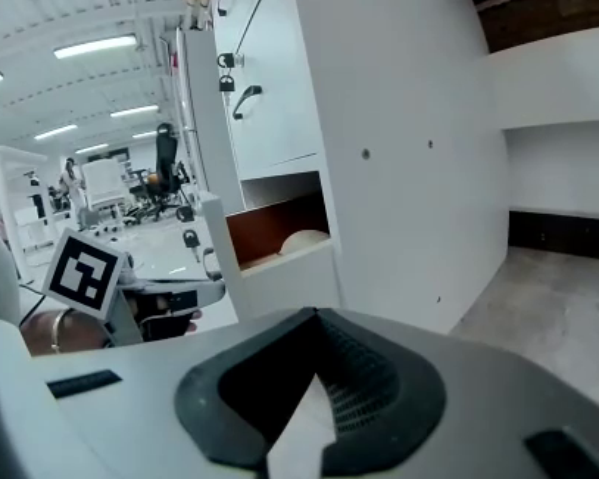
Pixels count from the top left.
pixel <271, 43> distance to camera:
6 inches.
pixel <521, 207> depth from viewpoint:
15 inches.
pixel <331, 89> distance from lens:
5 inches.
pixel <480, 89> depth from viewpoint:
10 inches.
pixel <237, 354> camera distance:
3 inches.
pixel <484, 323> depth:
11 inches.
